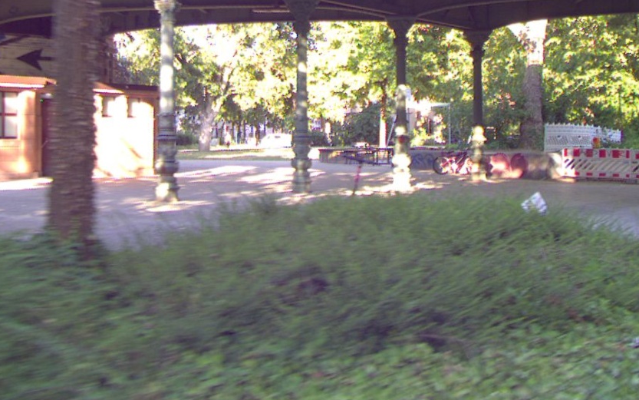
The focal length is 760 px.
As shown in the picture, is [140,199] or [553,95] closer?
[140,199]

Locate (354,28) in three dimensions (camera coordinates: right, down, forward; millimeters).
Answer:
(2176, -10738, 49533)

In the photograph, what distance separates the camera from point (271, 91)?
195 ft

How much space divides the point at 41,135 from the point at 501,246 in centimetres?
1756

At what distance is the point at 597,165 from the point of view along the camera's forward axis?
29.2 metres

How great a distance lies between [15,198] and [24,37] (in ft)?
34.6

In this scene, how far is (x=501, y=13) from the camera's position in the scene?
24.8 metres

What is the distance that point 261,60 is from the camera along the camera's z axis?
6044 centimetres

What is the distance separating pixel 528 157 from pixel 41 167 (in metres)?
16.3

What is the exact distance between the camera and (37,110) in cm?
2098

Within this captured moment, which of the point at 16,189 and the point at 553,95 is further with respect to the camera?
the point at 553,95

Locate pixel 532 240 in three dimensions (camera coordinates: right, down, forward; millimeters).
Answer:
(1689, 301, 6431)

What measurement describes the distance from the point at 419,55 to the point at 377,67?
3.16m

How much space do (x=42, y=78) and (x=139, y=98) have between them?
3763 mm

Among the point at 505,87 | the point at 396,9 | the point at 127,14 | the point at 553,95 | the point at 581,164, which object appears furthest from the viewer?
the point at 553,95

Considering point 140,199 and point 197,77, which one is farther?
point 197,77

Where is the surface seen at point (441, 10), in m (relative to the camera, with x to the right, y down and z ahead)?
(3.92, -5.96, 25.00)

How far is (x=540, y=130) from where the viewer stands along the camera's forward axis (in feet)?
104

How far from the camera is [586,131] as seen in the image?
29718mm

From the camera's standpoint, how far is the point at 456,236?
607 cm

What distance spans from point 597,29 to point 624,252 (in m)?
34.6

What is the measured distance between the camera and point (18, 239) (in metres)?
5.19

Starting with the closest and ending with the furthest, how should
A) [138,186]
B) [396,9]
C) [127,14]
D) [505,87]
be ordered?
[138,186] → [396,9] → [127,14] → [505,87]
